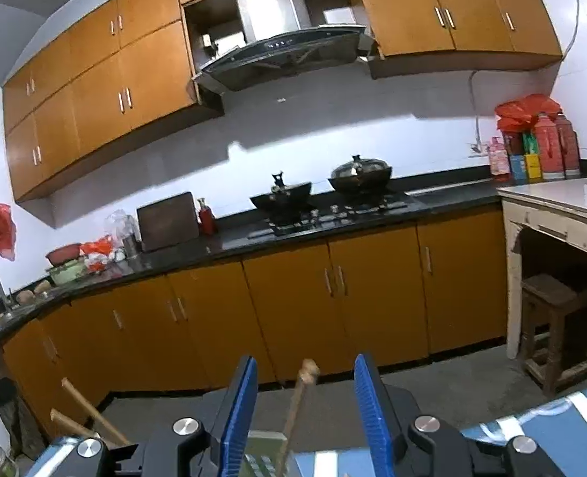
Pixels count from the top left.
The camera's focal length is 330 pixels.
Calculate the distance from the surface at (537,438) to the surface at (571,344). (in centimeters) 116.6
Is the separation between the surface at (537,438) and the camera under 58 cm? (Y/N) Y
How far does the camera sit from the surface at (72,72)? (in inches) 61.6
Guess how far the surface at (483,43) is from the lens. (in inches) 50.5
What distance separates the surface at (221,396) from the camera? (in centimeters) 9.3
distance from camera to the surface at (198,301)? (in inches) 59.5
